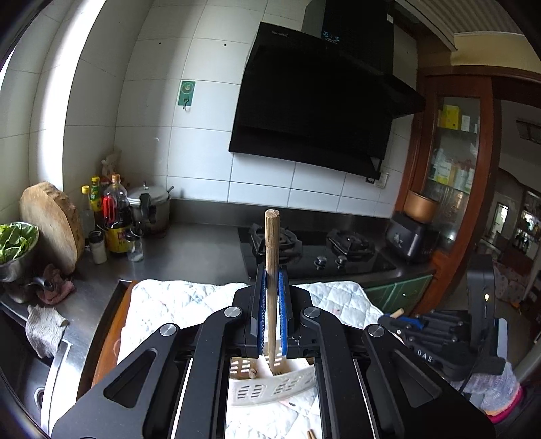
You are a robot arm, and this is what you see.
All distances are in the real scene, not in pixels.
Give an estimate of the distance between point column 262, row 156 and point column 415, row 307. roughly 134.9 cm
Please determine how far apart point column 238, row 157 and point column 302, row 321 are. roughly 100.3 cm
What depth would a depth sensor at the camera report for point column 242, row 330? roughly 7.3 cm
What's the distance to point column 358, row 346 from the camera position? roughly 6.3 cm
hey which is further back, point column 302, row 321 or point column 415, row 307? point column 415, row 307
